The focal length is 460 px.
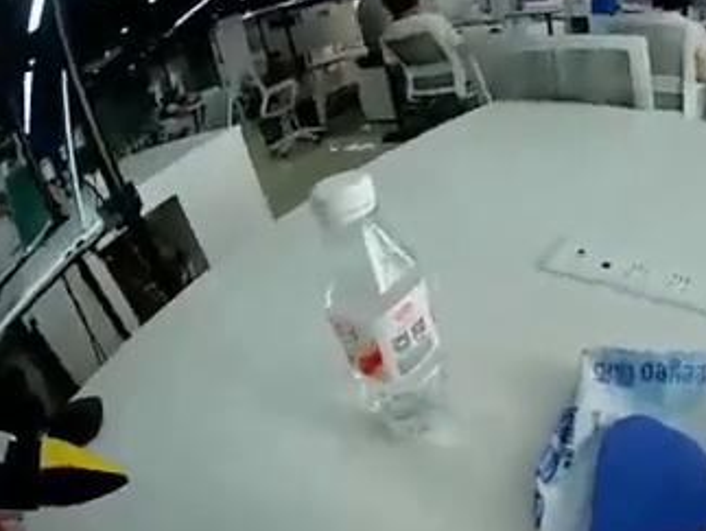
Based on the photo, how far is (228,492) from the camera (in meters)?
0.345

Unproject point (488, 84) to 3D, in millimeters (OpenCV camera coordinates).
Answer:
(333, -511, 1167)

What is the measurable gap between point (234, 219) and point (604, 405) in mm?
1886

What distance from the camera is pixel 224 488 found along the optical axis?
0.351 metres

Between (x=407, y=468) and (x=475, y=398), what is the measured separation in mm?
80

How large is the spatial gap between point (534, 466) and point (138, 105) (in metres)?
5.894

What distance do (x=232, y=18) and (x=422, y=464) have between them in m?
5.969

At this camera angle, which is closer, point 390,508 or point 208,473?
point 390,508

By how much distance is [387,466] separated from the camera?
31.7cm

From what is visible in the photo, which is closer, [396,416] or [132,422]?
[396,416]

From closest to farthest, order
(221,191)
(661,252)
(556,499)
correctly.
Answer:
(556,499) → (661,252) → (221,191)

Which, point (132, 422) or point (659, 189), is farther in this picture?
point (659, 189)

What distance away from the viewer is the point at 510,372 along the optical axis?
352 millimetres

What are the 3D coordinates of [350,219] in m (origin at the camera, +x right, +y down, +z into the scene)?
(-0.002, -0.025, 0.249)

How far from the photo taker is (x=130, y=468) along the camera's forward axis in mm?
411

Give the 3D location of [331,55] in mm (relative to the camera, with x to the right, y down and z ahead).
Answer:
(-412, -2532, 5205)

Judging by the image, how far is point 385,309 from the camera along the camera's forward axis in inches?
10.37

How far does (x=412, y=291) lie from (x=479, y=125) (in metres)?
0.780

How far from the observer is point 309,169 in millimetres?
3647

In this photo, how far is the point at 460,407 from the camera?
0.339 m

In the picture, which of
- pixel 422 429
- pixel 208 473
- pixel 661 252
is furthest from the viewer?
pixel 661 252

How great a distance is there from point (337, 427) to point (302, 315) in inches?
6.96

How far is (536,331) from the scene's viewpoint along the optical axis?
0.381 m
